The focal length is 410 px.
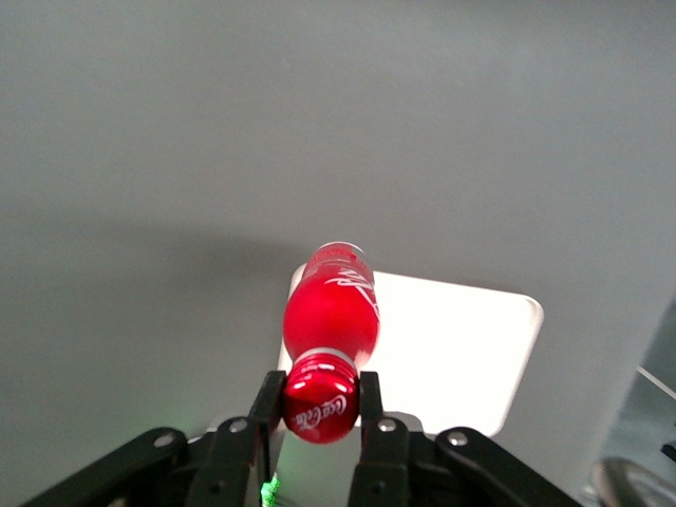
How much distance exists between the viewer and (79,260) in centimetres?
54.1

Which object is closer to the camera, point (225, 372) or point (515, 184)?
point (515, 184)

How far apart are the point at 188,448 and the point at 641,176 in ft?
2.192

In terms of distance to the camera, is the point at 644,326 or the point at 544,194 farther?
the point at 644,326

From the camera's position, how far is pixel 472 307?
0.607 m

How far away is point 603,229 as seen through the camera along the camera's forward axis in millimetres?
586

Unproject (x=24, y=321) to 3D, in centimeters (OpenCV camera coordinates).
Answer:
(-44.4, 9.4, 56.2)

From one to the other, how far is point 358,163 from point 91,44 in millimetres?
339

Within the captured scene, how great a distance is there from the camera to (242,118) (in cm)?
50.0

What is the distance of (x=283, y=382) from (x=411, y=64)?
1.503 ft

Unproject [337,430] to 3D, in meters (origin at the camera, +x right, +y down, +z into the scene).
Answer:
(-0.002, 0.061, 0.140)

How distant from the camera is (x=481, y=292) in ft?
1.968

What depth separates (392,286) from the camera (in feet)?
1.927

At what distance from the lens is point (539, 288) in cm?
60.8

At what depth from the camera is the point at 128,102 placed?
484 mm

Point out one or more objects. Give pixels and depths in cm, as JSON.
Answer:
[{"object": "coke bottle", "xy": [330, 317], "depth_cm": 18.4}, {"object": "cream tray", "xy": [465, 359], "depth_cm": 63.6}]

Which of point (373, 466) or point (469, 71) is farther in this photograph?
point (469, 71)

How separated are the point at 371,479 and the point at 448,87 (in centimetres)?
51.2
